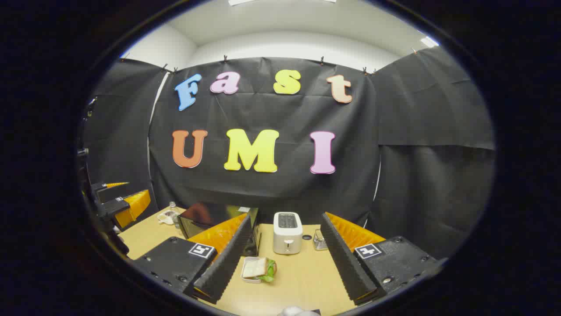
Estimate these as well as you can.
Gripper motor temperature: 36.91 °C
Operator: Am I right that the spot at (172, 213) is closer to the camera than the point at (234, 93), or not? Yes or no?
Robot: Yes
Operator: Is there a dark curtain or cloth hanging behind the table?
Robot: Yes, there is
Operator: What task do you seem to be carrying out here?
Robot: Tabletop manipulation, possibly with the toaster
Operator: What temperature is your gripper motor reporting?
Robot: 36.91 °C
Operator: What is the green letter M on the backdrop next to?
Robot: The letter M is yellow, not green, and it sits between the U and the I.
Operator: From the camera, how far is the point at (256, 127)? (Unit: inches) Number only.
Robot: 34.3
